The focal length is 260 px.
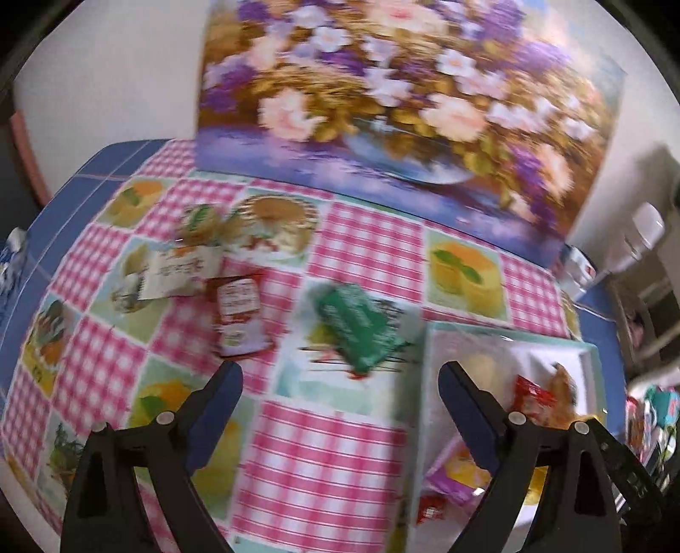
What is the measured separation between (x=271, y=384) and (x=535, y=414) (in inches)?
9.00

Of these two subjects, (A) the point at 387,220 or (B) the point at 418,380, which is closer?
(B) the point at 418,380

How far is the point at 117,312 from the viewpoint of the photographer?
204 millimetres

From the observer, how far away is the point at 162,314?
0.213m

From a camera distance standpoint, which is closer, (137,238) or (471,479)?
(471,479)

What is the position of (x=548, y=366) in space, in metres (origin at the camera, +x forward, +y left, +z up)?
(0.231, -0.255, -0.090)

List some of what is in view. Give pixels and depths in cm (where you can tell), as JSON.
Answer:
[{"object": "white packet", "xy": [178, 272], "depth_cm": 22.0}, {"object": "white tray", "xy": [586, 362]}, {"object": "red-and-white sachet", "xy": [238, 314], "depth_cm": 20.0}, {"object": "flower painting", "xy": [382, 93], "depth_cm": 23.3}, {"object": "green packet", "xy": [361, 327], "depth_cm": 20.9}, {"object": "small jelly cup", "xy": [197, 221], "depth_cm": 25.1}]

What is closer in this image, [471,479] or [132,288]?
[471,479]

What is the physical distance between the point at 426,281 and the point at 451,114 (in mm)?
202

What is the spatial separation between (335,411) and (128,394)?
19.2 centimetres

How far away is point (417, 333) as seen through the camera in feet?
0.787

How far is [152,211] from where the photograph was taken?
282 mm

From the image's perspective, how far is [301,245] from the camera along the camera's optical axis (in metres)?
0.277

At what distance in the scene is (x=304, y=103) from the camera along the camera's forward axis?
25.5cm

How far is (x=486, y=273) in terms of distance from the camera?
295mm

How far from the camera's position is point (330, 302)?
0.217 meters

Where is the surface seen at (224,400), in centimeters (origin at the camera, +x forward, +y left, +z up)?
(8.7, 4.4, -4.2)

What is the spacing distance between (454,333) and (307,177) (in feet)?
0.857
